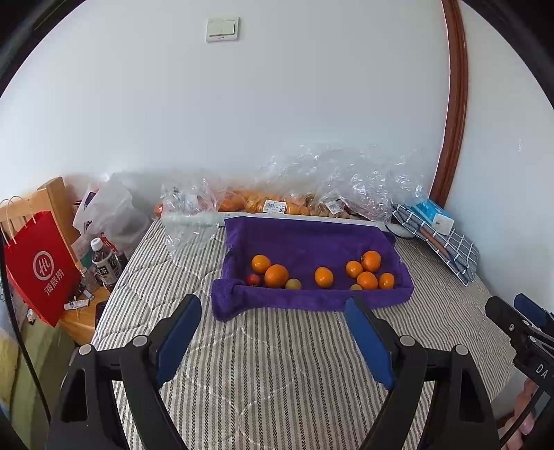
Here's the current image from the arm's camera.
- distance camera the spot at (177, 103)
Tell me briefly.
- I'd say 45 centimetres.
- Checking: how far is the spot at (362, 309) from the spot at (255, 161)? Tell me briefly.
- approx 55 centimetres
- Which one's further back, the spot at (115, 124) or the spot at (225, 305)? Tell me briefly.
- The spot at (115, 124).
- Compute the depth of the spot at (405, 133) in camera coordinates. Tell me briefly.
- It's roughly 54 centimetres from the lens.
